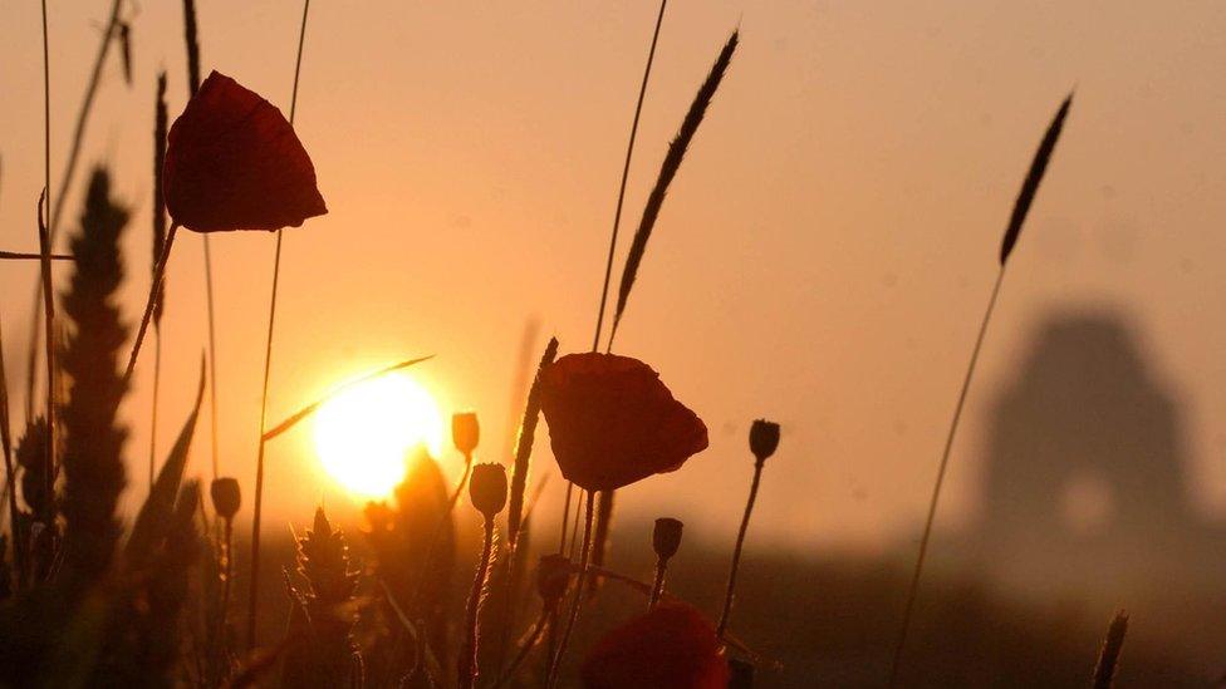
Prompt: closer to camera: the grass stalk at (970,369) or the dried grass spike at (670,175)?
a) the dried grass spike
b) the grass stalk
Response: a

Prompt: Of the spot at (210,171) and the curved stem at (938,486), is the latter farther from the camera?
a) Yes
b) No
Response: a

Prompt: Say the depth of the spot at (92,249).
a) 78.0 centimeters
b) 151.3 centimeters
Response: a

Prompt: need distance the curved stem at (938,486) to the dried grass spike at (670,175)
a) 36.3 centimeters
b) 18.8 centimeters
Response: b

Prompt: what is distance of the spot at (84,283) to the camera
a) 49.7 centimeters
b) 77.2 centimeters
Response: b

